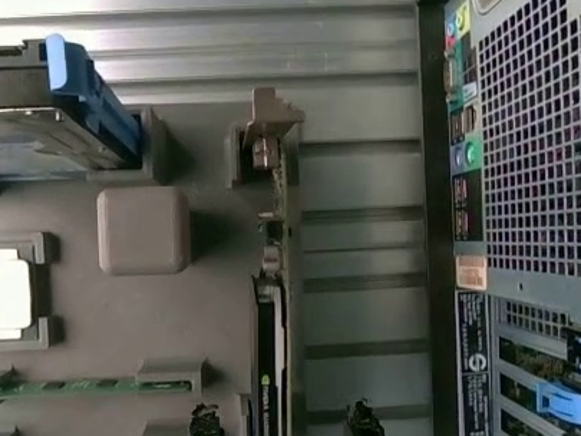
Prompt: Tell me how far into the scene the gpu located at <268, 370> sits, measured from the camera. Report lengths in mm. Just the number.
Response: 248

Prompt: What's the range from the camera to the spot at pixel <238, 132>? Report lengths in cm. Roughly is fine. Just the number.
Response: 29

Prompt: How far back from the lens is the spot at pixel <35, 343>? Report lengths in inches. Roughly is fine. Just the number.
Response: 12

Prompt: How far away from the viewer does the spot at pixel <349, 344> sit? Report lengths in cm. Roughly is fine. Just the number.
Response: 33

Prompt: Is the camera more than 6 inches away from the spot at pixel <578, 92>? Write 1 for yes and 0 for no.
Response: 1

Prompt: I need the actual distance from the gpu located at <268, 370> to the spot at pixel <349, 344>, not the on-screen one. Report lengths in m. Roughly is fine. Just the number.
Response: 0.10

